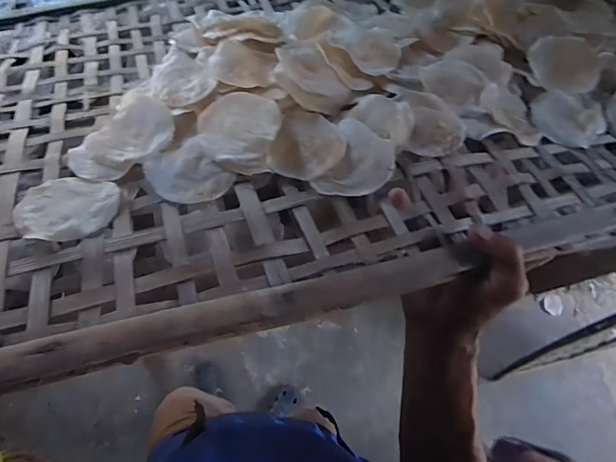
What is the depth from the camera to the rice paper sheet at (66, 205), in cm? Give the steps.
Opposite edges: (13, 209), (118, 209)
Real size across the line of sight ≈ 8.3 cm
Size in the image = 118 - 13 = 105 px
Focal length ≈ 400 px
Depth = focal length · real size / size in the image = 400 · 8.3 / 105 = 31.6 cm
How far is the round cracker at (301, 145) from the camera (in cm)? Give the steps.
Opposite edges: (269, 149), (346, 148)
Real size across the line of sight ≈ 6.9 cm
Size in the image = √((346 - 269)² + (149 - 148)²) = 77 px
Depth = focal length · real size / size in the image = 400 · 6.9 / 77 = 35.8 cm
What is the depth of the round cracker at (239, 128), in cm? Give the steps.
Opposite edges: (196, 124), (281, 124)
Real size across the line of sight ≈ 7.4 cm
Size in the image = 281 - 196 = 85 px
Depth = focal length · real size / size in the image = 400 · 7.4 / 85 = 34.8 cm
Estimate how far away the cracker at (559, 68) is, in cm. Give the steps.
Opposite edges: (528, 64), (599, 64)
Real size across the line of sight ≈ 8.2 cm
Size in the image = 599 - 528 = 71 px
Depth = focal length · real size / size in the image = 400 · 8.2 / 71 = 46.2 cm
